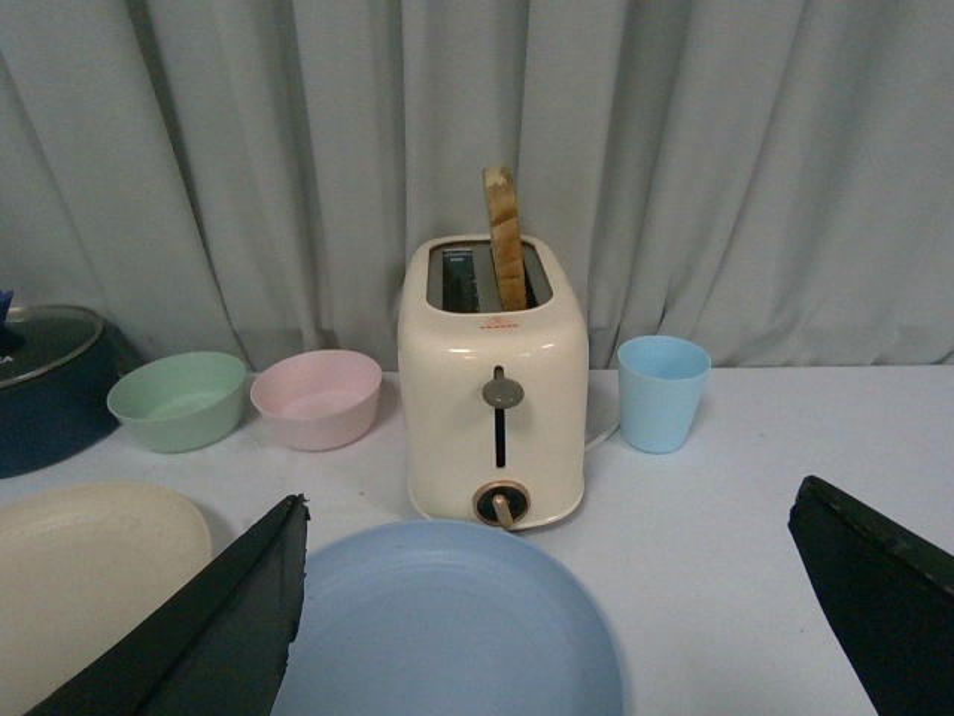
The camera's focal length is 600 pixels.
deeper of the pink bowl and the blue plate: The pink bowl.
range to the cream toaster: 14.0 inches.
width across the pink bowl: 4.4 inches.
